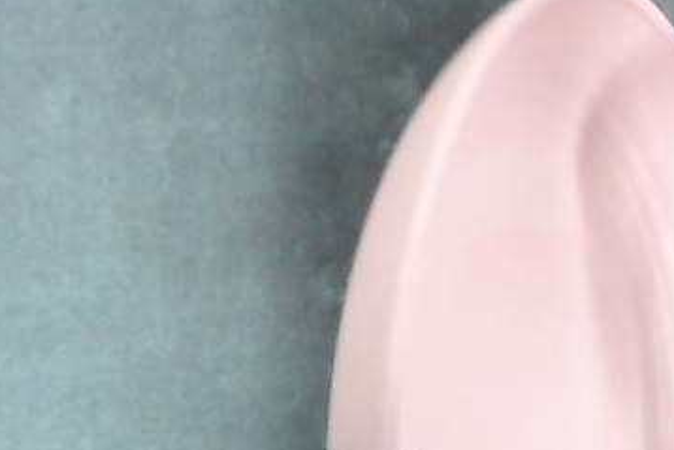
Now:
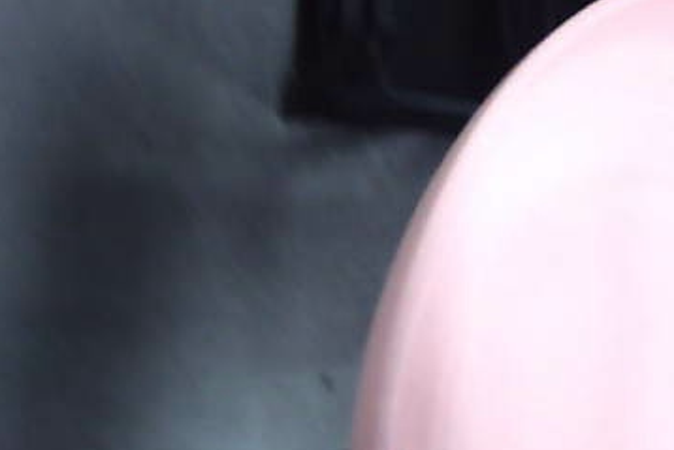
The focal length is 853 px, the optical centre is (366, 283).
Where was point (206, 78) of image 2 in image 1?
out of view
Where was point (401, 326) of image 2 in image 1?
moved
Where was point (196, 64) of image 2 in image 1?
out of view
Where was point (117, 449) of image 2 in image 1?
out of view
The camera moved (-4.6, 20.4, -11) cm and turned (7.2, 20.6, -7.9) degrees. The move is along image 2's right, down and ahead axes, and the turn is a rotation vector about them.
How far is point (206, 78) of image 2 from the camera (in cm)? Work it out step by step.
Match in image 1: out of view, so can't triangulate
Estimated depth ≈ 35.8 cm
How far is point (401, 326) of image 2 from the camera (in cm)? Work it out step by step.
Match in image 1: it moved, so can't triangulate
Estimated depth ≈ 11.0 cm
